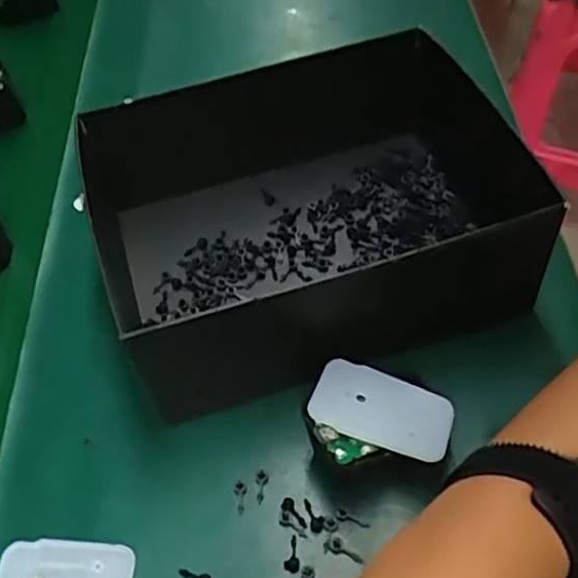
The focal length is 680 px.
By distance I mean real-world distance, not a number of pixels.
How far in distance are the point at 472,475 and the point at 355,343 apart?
13.4 centimetres

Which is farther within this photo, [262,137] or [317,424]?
[262,137]

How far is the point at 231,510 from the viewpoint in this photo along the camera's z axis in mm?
347

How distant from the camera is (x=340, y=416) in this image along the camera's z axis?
0.33m

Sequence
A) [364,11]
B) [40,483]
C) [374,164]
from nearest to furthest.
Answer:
1. [40,483]
2. [374,164]
3. [364,11]

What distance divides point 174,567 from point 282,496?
64 millimetres

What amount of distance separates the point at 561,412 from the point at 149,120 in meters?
0.29

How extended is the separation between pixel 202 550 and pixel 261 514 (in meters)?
0.03

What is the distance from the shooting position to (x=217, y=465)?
0.36m

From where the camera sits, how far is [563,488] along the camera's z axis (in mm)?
252

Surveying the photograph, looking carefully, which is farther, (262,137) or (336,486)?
(262,137)

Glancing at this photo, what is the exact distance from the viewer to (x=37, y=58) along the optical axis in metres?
0.64

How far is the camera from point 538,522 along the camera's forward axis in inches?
9.44

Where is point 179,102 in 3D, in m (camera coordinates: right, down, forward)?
(-0.068, -0.116, 0.433)

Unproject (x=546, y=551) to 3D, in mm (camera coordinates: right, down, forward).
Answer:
(89, 91, 233)

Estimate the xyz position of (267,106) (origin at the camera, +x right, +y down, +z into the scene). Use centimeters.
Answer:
(-1.4, -12.2, 46.2)

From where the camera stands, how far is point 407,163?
1.631 ft

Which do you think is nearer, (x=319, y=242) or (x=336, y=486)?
(x=336, y=486)

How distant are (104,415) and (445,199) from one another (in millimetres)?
260

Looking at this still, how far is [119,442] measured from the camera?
0.37 m

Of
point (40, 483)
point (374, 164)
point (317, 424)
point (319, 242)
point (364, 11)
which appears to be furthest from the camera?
point (364, 11)

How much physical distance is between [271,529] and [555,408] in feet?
0.49

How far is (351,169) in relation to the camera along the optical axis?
1.632 feet
